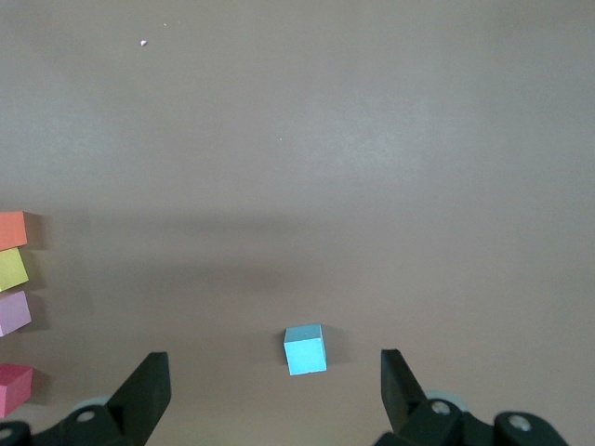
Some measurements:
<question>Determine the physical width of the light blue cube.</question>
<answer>6.2cm</answer>
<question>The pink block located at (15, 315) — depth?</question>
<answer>63.1cm</answer>
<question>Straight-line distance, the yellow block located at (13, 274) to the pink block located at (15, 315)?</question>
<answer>7.4cm</answer>
